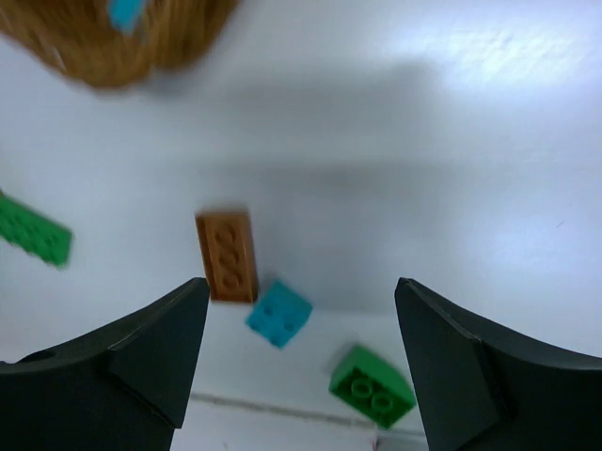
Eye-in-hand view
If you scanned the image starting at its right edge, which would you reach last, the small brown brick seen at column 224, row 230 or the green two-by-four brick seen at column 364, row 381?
the small brown brick
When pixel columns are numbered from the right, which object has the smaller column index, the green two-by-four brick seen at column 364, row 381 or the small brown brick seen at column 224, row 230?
the green two-by-four brick
